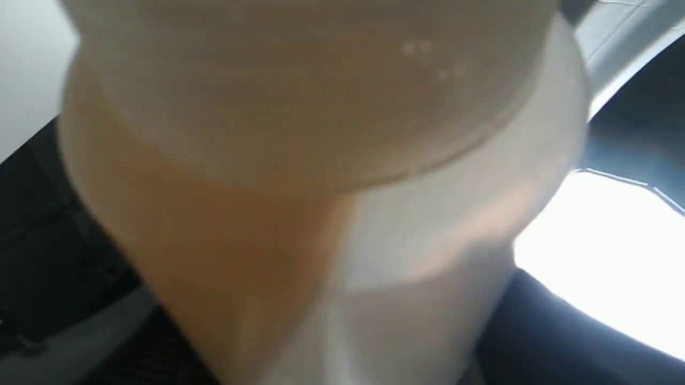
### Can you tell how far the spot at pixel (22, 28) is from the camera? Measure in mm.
Around 312 millimeters.

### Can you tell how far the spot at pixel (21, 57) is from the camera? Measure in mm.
Around 328 millimeters.

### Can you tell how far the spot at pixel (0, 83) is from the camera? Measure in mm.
Around 327 millimeters.

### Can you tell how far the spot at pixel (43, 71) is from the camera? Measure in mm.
Around 356 millimeters.

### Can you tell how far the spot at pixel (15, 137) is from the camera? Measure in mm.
Around 375 millimeters.

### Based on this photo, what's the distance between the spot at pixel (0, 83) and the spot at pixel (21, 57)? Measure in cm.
Around 2.3 centimeters.

